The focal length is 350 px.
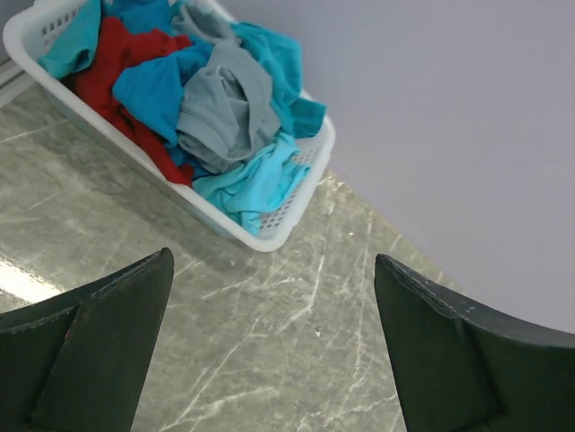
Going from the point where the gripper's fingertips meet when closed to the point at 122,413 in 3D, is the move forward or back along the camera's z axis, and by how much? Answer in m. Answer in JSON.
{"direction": "back", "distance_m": 0.043}

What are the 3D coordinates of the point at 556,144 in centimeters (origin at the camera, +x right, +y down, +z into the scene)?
(38.0, -10.4, 48.8)

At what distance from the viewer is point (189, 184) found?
0.385m

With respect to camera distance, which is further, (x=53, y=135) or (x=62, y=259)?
(x=53, y=135)

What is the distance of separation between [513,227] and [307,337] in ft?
1.388

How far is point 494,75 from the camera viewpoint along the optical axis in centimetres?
44.8

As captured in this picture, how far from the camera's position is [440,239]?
72.2 centimetres

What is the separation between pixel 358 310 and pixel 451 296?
0.534 metres

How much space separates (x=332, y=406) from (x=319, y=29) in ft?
1.778

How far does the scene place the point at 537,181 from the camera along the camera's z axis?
21.35 inches

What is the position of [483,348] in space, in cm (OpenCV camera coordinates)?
(3.8, 2.5, 6.7)

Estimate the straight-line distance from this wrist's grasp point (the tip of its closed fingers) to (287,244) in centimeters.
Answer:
41.1

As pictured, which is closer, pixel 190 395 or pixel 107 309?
pixel 107 309

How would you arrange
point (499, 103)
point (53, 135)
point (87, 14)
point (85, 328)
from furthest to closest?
point (499, 103) > point (53, 135) > point (87, 14) > point (85, 328)

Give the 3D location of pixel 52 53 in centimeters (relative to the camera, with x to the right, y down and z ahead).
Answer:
(-22.0, -15.5, 32.7)

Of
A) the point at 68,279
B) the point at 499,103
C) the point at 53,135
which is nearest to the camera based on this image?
the point at 68,279

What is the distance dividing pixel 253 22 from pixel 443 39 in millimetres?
260

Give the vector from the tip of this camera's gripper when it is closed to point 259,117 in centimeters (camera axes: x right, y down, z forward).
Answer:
(-2.4, -12.7, 23.4)

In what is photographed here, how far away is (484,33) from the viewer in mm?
417

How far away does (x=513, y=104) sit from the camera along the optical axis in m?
0.468

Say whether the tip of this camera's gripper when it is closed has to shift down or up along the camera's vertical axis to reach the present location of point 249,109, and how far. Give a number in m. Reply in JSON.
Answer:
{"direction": "up", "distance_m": 0.132}

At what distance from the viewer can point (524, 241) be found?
0.647 meters

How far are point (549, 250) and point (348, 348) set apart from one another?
1.381 ft

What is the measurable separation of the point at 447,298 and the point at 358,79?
484mm

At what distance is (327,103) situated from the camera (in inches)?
22.39

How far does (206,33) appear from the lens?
440mm
